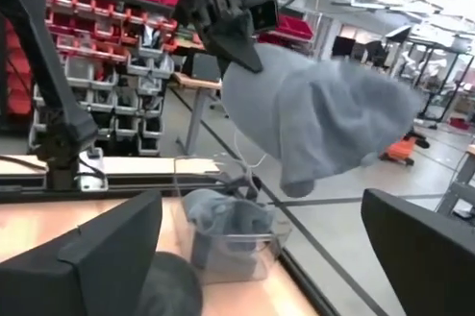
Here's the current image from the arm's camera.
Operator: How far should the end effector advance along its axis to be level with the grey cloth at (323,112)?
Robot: Roughly 21.5 cm ahead of the tips.
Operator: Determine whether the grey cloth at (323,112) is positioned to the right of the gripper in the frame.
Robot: Yes.
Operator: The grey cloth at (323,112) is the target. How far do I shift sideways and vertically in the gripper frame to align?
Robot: Shift 8.6 cm right and 2.2 cm down.
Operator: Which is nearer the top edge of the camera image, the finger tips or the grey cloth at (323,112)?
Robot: The grey cloth at (323,112) is closer to the top edge than the finger tips.
